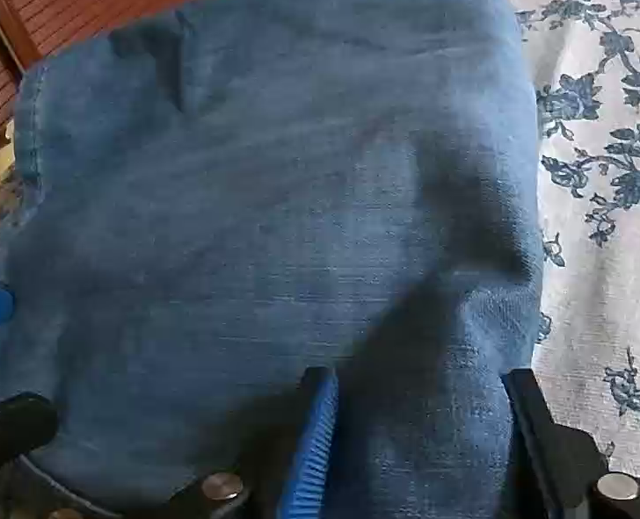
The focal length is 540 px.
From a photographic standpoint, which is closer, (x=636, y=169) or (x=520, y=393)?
(x=520, y=393)

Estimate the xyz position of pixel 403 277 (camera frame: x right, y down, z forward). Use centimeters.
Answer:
(2.3, 0.5, 15.2)

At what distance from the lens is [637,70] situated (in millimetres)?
221

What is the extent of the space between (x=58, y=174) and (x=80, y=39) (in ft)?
2.54

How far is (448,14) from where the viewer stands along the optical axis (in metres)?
0.23

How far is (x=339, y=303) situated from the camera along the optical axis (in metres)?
0.15

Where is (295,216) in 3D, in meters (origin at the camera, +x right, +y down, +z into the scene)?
(-0.008, -0.014, 0.185)

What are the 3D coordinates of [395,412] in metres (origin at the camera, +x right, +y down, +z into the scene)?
(0.016, 0.033, 0.115)

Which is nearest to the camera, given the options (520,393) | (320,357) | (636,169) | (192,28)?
(520,393)

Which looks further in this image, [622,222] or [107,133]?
[107,133]

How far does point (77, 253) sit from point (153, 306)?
0.222ft

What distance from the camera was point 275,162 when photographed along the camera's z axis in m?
0.21

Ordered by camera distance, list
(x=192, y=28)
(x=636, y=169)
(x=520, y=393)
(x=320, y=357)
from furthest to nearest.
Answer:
(x=192, y=28)
(x=636, y=169)
(x=320, y=357)
(x=520, y=393)

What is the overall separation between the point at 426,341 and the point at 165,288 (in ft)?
0.35

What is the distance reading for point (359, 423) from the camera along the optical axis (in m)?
0.12

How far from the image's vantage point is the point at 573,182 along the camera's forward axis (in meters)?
0.19

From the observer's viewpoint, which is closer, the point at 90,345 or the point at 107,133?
the point at 90,345

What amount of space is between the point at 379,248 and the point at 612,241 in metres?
0.08

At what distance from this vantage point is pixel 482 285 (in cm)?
13.8

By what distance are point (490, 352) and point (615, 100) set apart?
0.16 m

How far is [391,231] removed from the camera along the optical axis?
0.16 meters

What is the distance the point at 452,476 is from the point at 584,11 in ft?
0.95

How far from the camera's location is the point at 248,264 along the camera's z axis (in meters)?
0.18
